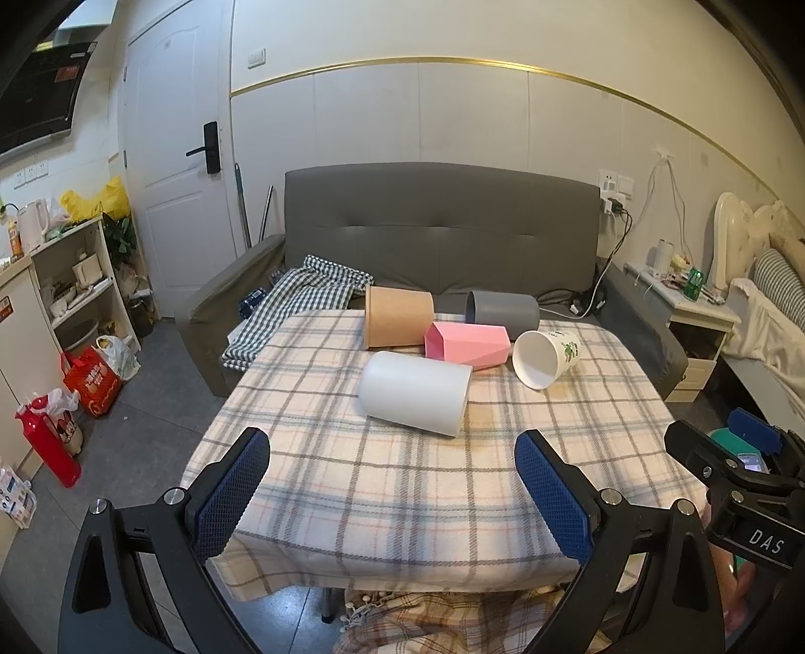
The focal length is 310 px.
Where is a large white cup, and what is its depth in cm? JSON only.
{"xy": [543, 355], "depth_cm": 34.0}
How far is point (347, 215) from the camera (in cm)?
101.9
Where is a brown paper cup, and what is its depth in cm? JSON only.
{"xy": [398, 316], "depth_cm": 39.0}
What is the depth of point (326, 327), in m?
0.484
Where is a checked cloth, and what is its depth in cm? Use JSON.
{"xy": [358, 500], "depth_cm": 24.1}
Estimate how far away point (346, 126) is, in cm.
93.4
